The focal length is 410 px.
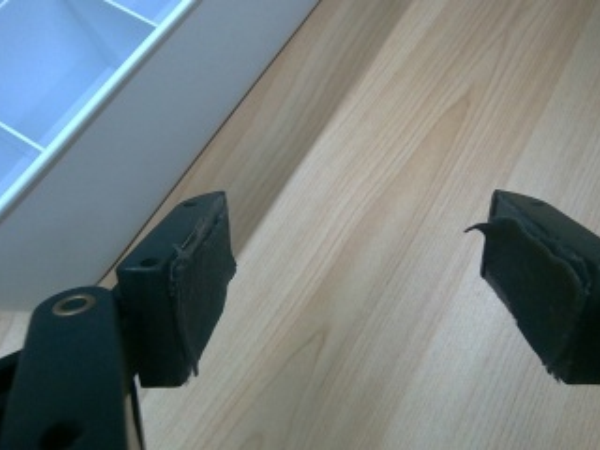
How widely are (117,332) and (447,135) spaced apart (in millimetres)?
184

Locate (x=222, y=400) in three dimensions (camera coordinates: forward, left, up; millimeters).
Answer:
(168, 31, -72)

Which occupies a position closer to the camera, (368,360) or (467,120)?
(368,360)

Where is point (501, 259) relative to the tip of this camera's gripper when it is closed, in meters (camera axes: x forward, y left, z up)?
(-0.012, -0.036, -0.013)

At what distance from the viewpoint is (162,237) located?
0.08 meters

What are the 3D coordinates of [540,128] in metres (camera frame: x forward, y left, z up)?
(0.204, -0.127, 0.051)

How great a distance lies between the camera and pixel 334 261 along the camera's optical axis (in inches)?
7.29

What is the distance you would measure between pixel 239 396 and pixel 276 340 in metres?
0.03

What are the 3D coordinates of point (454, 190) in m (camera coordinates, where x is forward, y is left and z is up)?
(0.194, -0.076, 0.017)

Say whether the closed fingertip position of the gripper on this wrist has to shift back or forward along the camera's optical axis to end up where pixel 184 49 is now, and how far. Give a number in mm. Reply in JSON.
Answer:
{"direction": "forward", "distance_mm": 35}

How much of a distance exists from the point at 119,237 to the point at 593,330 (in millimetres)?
167

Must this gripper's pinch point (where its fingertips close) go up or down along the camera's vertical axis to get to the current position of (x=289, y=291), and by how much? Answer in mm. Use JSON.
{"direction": "down", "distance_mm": 34}

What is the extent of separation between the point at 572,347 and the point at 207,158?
0.565ft

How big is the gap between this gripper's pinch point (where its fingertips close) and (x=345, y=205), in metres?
0.09

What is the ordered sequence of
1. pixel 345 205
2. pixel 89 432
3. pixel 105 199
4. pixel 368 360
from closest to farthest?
1. pixel 89 432
2. pixel 105 199
3. pixel 368 360
4. pixel 345 205

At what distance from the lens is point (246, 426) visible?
0.542 feet

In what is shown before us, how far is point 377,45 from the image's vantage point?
224 mm

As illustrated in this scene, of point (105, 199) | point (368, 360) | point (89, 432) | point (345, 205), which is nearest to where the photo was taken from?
point (89, 432)

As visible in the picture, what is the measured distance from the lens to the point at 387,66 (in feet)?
0.72

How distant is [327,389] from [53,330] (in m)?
0.12

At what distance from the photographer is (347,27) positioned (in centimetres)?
22.8

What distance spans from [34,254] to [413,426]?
0.499 ft

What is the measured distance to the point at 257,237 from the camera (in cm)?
19.0

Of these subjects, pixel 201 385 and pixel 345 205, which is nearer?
pixel 201 385

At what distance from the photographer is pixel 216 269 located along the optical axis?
9.5 cm

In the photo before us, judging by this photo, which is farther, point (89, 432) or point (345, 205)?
point (345, 205)

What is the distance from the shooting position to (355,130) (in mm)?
207
